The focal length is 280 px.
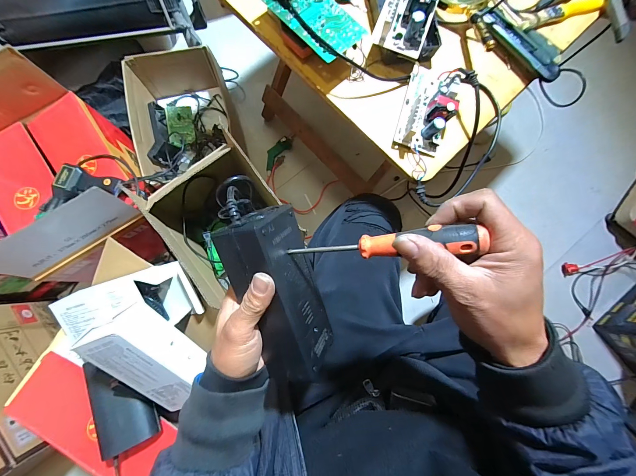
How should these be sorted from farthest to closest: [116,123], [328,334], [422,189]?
[116,123]
[422,189]
[328,334]

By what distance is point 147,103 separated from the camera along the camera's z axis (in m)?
0.875

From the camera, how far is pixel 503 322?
203 mm

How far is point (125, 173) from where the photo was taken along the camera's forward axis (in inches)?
26.91

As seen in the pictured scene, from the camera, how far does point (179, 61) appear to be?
85.5 centimetres

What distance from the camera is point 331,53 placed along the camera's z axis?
38.0cm

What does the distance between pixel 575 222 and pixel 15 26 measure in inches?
68.56

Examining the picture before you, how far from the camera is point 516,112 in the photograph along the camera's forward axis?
1004 mm

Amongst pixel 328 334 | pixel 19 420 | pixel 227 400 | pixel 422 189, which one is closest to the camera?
pixel 227 400

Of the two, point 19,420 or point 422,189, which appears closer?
point 422,189

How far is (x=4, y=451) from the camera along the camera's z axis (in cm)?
54.9

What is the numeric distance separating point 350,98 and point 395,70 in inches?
3.29

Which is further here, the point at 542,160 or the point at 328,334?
the point at 542,160

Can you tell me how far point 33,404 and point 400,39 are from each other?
966 millimetres

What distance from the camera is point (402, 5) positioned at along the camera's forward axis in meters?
0.402

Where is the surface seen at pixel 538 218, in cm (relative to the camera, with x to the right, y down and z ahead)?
(75.1, -6.7, 96.2)

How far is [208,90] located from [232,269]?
944 millimetres

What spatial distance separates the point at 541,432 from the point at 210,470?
28.8cm

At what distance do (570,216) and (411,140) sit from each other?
0.902 meters

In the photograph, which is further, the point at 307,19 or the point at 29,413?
the point at 29,413

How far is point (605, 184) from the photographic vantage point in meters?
0.943

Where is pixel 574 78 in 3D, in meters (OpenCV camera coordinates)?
(0.524, -0.327, 0.575)

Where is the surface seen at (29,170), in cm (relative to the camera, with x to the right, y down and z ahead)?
(-68.8, -16.0, 67.3)
